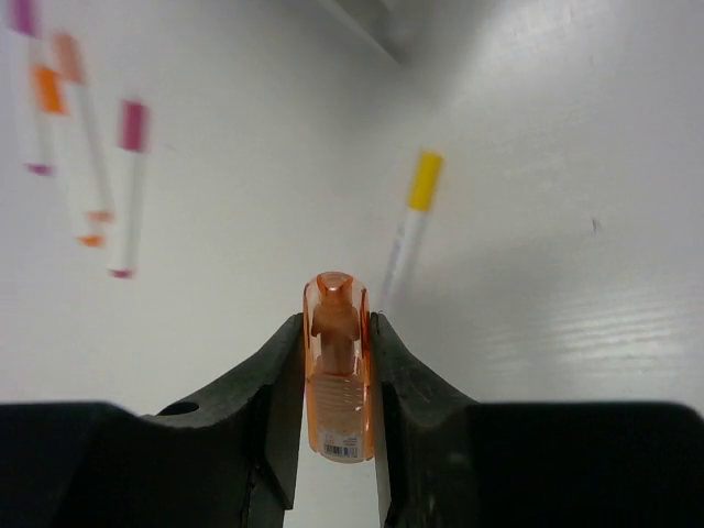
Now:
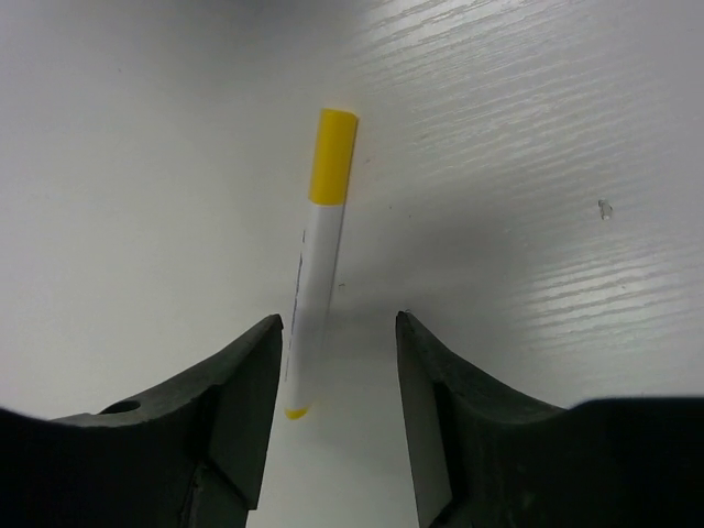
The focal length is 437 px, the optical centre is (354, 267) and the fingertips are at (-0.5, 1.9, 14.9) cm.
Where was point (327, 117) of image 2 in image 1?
[424, 154]
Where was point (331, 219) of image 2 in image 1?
[420, 221]
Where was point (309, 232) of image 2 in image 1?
[406, 228]
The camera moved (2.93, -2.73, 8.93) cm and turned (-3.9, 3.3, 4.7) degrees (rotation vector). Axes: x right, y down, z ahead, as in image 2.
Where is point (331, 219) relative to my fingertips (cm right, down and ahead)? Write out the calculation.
Same point in image 1: (420, 221)
Lens distortion: small
Without the rotation = (420, 221) rotated by (3.9, -3.3, -4.7) degrees = (390, 187)
Shift in x = 390 - 331 = 59 px
Pixels from centre = 390 - 354 = 36 px
Depth = (focal length * move right - pixels from centre * move ahead) / shift = (437 * 2.93 - 36 * 8.93) / 59 = (1280.41 - 321.48) / 59 = 958.93 / 59 = 16.3 cm
Right of the camera = (x - centre x) * depth / focal length = (331 - 354) * 16.3 / 437 = -0.9 cm
Down from the camera = (y - centre y) * depth / focal length = (219 - 267) * 16.3 / 437 = -1.8 cm
Offset = (right, down, depth) - fingertips = (-0.9, -1.8, 16.3) - (-0.5, 1.9, 14.9) = (-0.4, -3.7, 1.4) cm
Between the fingers? no
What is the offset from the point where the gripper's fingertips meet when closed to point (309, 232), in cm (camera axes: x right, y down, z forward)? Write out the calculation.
Same point in image 1: (406, 228)
Lens distortion: small
Without the rotation = (406, 228) rotated by (3.9, -3.3, -4.7) degrees = (376, 195)
Shift in x = 376 - 309 = 67 px
Pixels from centre = 376 - 354 = 22 px
Depth = (focal length * move right - pixels from centre * move ahead) / shift = (437 * 2.93 - 22 * 8.93) / 67 = (1280.41 - 196.46) / 67 = 1083.95 / 67 = 16.2 cm
Right of the camera = (x - centre x) * depth / focal length = (309 - 354) * 16.2 / 437 = -1.7 cm
Down from the camera = (y - centre y) * depth / focal length = (232 - 267) * 16.2 / 437 = -1.3 cm
Offset = (right, down, depth) - fingertips = (-1.7, -1.3, 16.2) - (-0.5, 1.9, 14.9) = (-1.2, -3.2, 1.3) cm
Between the fingers? no
